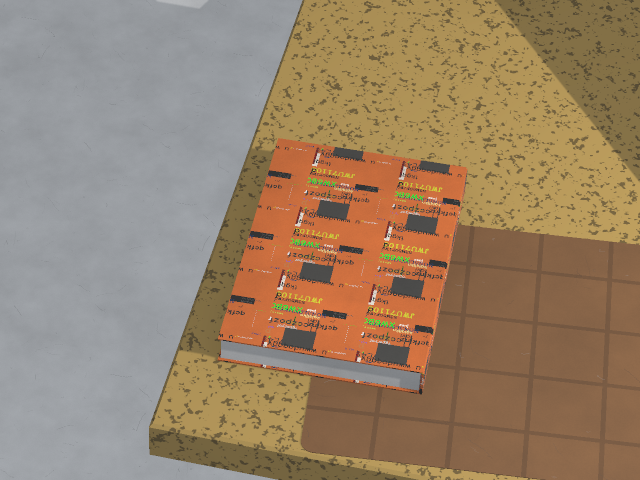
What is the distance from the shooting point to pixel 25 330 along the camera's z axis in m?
2.33

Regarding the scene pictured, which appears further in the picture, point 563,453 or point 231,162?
point 231,162

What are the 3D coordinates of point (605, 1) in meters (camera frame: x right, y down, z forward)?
(0.209, -0.174, 1.701)

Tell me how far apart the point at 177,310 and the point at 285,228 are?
878mm

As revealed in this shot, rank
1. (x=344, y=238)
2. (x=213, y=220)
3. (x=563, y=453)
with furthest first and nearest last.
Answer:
(x=213, y=220), (x=344, y=238), (x=563, y=453)

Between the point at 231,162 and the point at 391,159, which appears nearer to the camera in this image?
the point at 391,159

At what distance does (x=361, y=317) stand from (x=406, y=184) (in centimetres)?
12.5

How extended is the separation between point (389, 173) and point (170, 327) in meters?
0.84

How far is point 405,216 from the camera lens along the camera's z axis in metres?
1.50

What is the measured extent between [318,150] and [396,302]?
5.74 inches

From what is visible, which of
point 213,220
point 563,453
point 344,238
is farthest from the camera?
point 213,220

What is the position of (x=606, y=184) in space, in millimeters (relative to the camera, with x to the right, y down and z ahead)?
(192, -37, 1562)

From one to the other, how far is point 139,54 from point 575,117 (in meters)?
1.10

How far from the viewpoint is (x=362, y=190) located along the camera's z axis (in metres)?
1.52

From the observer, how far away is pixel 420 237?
1491 mm

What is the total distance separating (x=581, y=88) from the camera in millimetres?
1631

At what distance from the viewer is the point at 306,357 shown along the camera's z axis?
4.664 feet

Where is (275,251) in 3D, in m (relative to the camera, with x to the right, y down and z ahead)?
(-0.028, 0.007, 1.477)

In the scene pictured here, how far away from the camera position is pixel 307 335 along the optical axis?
4.681 feet

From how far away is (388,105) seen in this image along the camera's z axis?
161.1 cm

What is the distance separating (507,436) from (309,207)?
212 mm

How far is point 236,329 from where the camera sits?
1428 millimetres

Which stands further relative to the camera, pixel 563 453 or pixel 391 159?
pixel 391 159
